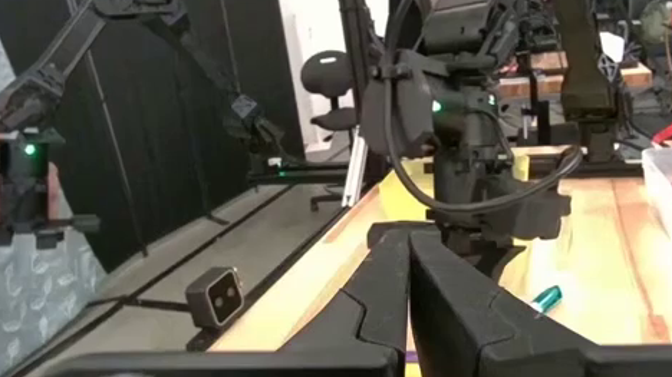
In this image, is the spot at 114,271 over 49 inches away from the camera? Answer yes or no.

yes

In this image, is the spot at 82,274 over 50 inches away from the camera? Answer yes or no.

yes

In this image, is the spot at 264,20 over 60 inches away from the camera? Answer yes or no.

yes

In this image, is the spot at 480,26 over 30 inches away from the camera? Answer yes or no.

no

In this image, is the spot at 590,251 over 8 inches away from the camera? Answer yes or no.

yes

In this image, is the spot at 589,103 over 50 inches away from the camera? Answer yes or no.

no

